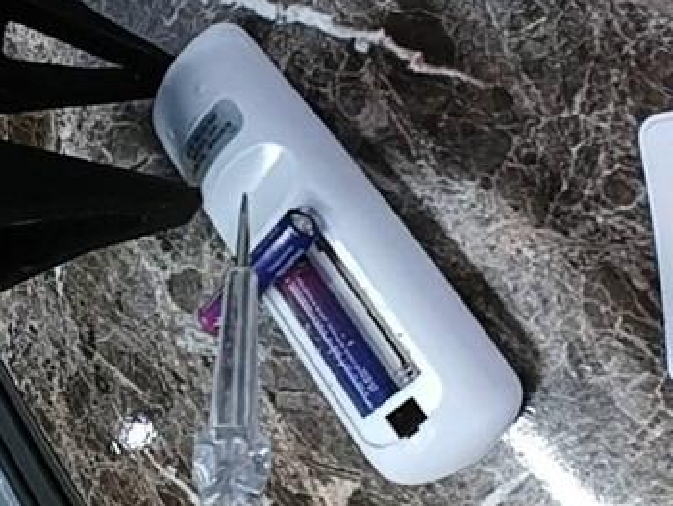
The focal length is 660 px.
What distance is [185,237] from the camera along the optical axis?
217 millimetres

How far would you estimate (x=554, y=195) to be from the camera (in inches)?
5.94

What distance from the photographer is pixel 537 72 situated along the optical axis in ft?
0.49

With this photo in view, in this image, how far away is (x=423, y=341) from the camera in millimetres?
154

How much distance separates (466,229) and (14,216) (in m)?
0.11

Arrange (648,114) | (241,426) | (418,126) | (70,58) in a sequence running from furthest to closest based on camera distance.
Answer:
(70,58) > (418,126) > (648,114) > (241,426)

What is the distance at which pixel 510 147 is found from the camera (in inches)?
6.11

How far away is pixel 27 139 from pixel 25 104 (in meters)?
0.08

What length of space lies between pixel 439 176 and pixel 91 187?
3.46 inches

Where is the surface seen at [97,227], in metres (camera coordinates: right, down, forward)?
(-0.068, -0.007, 0.179)

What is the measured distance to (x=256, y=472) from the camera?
0.307 feet

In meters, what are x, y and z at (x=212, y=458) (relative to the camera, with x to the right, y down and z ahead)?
(-0.018, 0.031, 0.093)

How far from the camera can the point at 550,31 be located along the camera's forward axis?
14.6cm

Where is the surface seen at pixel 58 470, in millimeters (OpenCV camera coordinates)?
(-127, 105, 280)

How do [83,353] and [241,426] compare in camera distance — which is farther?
[83,353]

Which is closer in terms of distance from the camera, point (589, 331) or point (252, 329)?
point (252, 329)

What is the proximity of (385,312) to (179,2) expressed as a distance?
0.13 metres

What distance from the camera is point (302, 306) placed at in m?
0.17

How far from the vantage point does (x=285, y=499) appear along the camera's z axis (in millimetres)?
205

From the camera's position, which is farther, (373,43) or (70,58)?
(70,58)

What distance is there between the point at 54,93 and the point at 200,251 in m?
0.07

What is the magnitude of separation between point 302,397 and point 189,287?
5.6cm

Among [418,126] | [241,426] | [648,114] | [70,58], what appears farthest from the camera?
[70,58]
